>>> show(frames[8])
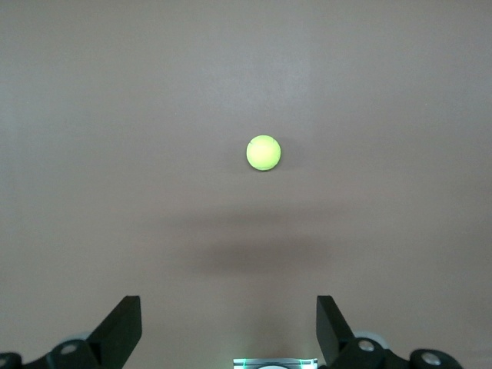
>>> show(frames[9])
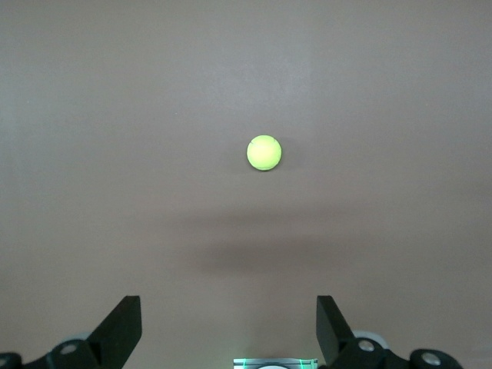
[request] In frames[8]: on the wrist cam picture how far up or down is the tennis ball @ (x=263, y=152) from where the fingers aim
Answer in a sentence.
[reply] In the tool frame, the up-or-down offset from the tool line to the tennis ball @ (x=263, y=152) is 0.093 meters up.
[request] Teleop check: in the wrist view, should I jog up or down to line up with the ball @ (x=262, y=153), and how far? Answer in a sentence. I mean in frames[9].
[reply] In the eye-in-hand camera, the up/down gap between the gripper's aim and the ball @ (x=262, y=153) is 0.092 meters up.
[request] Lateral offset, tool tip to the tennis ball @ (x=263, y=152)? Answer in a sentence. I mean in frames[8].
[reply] Lining my fingers up with the tennis ball @ (x=263, y=152) takes a sideways move of 0.039 meters to the right.
